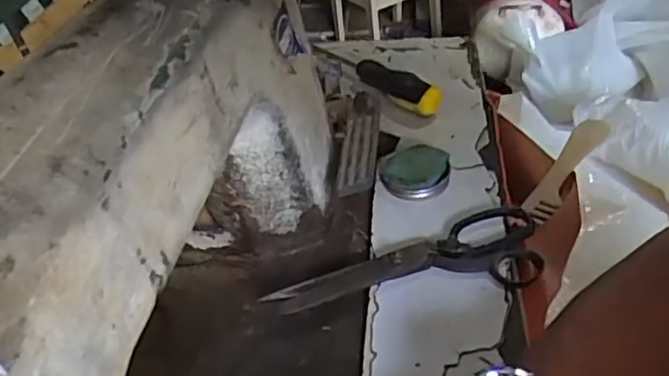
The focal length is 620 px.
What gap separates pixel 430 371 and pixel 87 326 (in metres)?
0.231

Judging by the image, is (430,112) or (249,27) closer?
(249,27)

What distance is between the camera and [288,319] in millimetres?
409

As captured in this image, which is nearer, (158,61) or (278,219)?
(158,61)

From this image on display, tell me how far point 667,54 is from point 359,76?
4.231ft

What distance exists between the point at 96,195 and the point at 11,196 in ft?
0.079

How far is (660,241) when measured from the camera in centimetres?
36.6

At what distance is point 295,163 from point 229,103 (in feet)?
0.395

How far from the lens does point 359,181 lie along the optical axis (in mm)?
426

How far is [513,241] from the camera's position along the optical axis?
0.428 metres

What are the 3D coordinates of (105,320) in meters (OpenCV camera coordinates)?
(-0.068, 0.040, 0.192)

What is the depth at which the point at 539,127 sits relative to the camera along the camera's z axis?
1.207 meters

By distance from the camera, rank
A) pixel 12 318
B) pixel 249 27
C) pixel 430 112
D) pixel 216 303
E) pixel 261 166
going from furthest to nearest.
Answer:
pixel 430 112
pixel 216 303
pixel 261 166
pixel 249 27
pixel 12 318

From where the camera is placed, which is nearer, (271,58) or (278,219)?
(271,58)

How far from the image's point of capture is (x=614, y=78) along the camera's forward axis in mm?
1636

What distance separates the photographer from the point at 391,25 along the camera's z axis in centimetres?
217.7

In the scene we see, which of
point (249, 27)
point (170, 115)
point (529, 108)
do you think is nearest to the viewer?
point (170, 115)

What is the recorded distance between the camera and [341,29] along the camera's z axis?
2219mm

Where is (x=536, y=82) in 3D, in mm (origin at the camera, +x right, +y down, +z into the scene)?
(499, -261, 1495)

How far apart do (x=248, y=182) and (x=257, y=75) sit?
0.089m

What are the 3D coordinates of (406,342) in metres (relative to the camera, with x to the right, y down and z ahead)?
(0.045, 0.095, 0.382)

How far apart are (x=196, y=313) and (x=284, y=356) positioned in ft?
0.245

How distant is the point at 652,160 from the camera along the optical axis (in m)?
1.060
